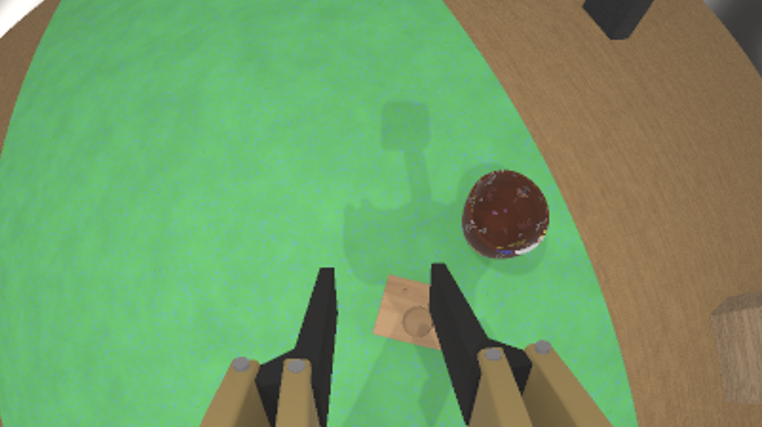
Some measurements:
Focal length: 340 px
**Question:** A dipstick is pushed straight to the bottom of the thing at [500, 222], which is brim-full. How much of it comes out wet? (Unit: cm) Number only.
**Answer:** 6

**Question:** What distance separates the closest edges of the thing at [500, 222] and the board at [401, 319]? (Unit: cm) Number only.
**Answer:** 4

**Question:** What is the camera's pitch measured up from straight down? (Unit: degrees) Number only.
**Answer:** 18

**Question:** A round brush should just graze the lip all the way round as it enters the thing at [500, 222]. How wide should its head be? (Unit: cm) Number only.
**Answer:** 6

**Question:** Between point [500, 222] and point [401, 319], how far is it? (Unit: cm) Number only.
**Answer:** 13

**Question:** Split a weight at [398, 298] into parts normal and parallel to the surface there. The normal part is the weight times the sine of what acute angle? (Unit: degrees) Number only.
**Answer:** 87

